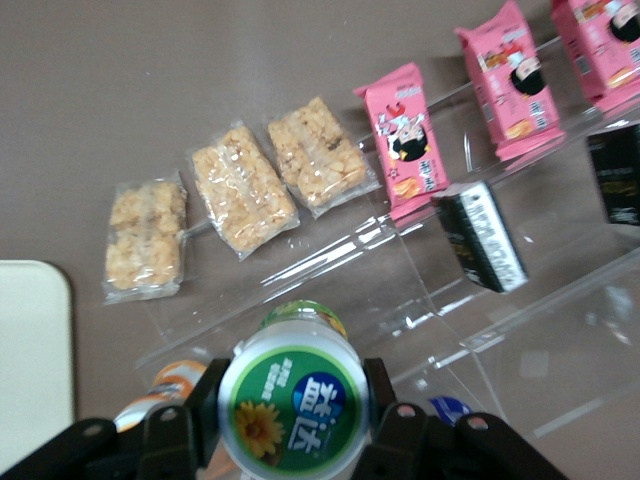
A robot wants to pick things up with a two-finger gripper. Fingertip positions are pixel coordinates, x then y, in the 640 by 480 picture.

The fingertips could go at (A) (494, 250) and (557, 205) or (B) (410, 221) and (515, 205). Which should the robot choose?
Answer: B

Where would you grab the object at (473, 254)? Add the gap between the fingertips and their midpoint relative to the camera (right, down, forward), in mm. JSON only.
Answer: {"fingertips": [[426, 238], [503, 197]], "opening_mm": 63, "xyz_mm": [101, -16, 277]}

